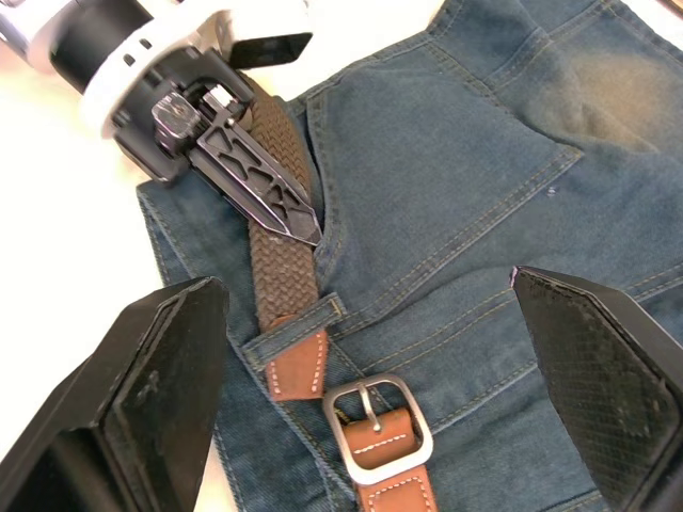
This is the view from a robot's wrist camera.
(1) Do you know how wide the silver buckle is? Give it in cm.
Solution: 3.8 cm
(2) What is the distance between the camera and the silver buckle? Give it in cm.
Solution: 15.7 cm
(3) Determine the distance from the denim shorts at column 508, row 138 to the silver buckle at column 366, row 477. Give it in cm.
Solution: 21.7 cm
